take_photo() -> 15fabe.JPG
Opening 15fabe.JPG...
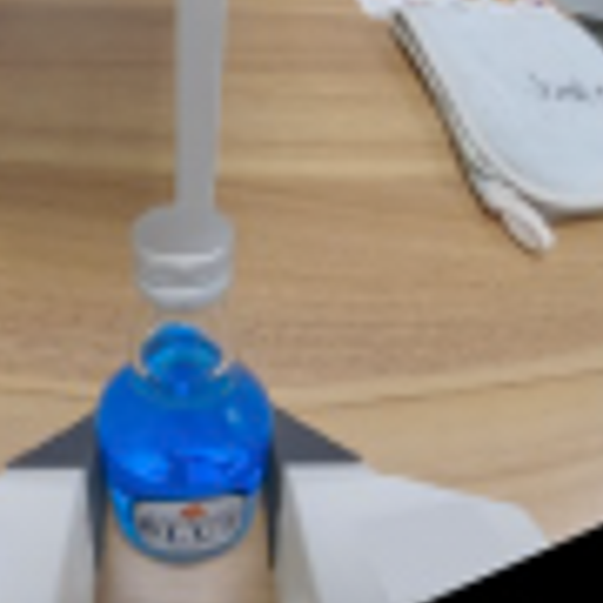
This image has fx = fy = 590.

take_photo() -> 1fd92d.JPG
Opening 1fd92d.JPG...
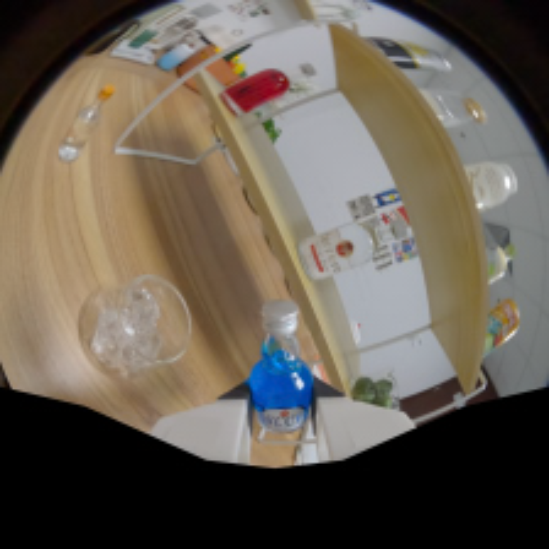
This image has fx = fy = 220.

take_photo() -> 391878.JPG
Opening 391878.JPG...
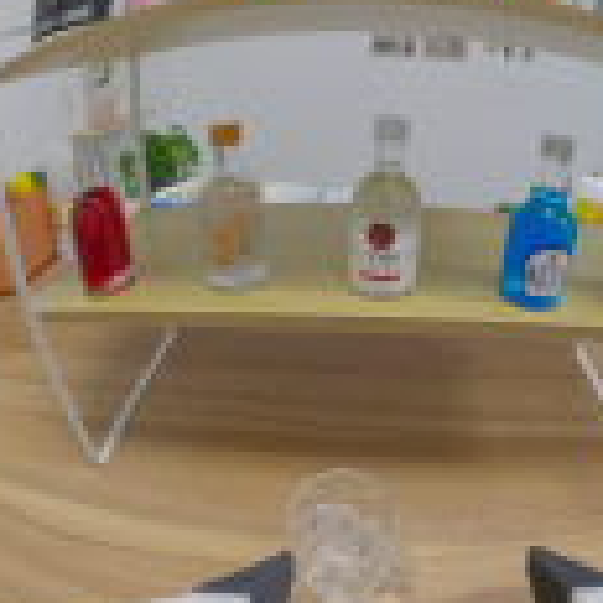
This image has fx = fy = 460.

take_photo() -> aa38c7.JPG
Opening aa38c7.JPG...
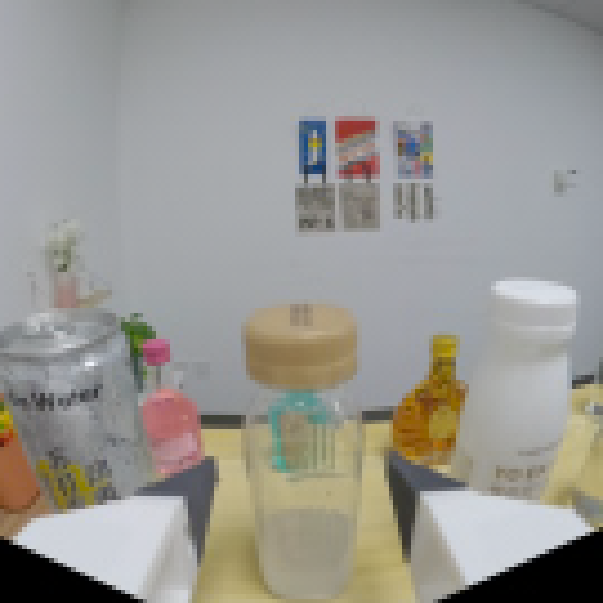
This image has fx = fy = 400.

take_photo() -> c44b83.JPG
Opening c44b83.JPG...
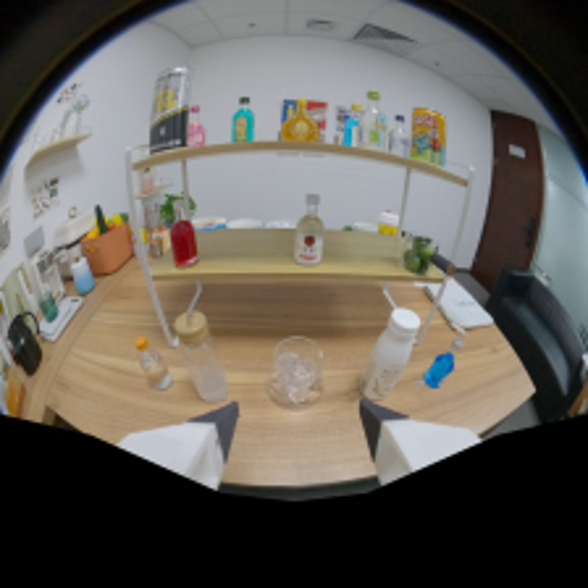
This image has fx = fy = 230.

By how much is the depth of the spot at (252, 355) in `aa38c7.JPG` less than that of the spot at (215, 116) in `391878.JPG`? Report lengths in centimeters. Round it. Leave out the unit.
186
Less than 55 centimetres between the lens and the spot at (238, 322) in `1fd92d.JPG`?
Yes.
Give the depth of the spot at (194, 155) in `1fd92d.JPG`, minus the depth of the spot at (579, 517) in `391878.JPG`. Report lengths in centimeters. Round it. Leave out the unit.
11
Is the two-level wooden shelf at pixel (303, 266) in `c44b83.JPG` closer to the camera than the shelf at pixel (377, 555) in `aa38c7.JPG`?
No.
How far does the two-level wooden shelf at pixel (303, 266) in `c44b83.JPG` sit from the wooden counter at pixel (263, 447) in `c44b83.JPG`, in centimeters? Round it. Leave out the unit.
26
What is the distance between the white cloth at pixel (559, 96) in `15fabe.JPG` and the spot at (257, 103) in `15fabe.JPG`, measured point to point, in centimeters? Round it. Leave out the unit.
18
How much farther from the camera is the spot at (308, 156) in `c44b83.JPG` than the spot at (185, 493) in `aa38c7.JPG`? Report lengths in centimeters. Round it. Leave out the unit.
165
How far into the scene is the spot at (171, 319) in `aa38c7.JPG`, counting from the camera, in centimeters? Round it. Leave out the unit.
201
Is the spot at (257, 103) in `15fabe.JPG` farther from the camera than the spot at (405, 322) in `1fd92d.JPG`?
No.
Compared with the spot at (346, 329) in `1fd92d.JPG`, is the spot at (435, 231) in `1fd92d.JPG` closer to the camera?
Yes.
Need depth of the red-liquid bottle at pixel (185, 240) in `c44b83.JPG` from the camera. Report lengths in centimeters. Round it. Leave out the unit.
29
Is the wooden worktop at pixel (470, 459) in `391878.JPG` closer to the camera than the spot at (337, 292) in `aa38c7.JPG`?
Yes.
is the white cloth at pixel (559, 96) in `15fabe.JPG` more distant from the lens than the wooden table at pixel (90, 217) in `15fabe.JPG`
Yes.
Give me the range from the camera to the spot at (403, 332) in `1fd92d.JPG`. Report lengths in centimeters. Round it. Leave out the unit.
198
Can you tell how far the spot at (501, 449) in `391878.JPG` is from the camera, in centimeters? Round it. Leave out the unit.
34
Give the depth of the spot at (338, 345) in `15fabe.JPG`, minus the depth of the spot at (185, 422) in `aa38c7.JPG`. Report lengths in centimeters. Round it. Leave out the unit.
-3
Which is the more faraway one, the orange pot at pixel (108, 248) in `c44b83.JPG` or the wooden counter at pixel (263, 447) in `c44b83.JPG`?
orange pot
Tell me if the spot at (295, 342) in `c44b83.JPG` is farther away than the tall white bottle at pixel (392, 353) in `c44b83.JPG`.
Yes.
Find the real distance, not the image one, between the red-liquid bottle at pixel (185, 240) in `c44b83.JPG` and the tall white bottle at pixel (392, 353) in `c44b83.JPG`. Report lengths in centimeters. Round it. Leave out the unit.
31
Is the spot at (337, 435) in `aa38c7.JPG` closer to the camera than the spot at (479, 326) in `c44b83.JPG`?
Yes.
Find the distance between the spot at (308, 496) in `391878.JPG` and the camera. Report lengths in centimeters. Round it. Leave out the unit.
24
